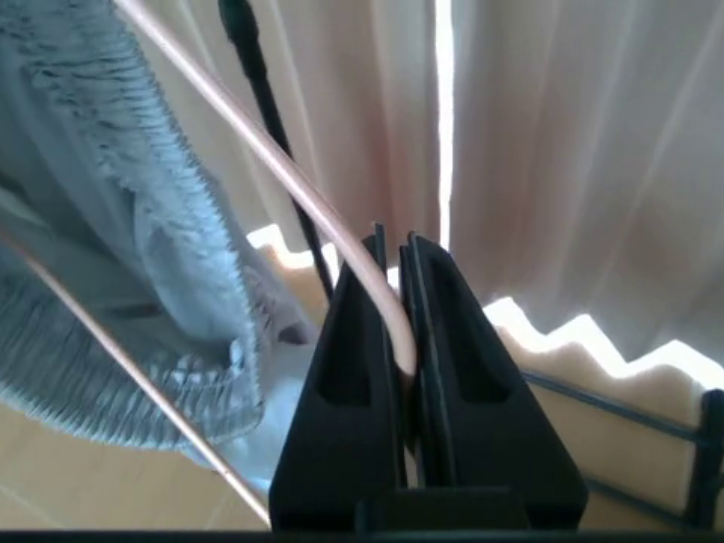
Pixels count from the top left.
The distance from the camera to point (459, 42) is 22.3 inches.
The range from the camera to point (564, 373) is 40.2 inches.
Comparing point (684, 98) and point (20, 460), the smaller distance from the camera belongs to point (684, 98).
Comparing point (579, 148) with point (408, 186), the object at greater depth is point (408, 186).
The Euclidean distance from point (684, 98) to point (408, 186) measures 15.6 inches.
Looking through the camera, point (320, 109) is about 28.4 inches away.
